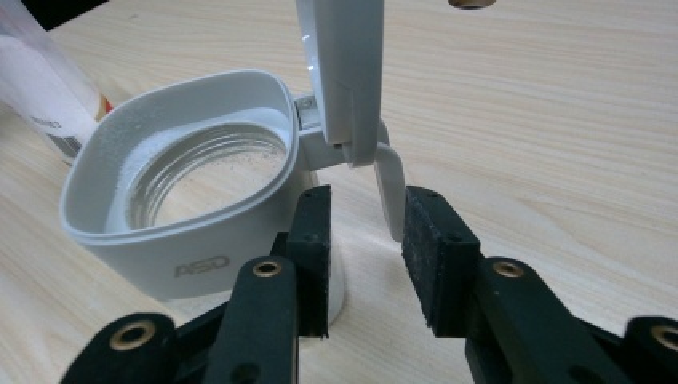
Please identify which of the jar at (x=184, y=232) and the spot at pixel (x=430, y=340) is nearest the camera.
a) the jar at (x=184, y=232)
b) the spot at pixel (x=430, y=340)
a
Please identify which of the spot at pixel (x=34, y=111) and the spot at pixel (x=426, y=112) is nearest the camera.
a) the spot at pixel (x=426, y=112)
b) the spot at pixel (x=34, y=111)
b
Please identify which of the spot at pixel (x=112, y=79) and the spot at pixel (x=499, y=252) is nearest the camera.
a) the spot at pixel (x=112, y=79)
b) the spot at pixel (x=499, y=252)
b
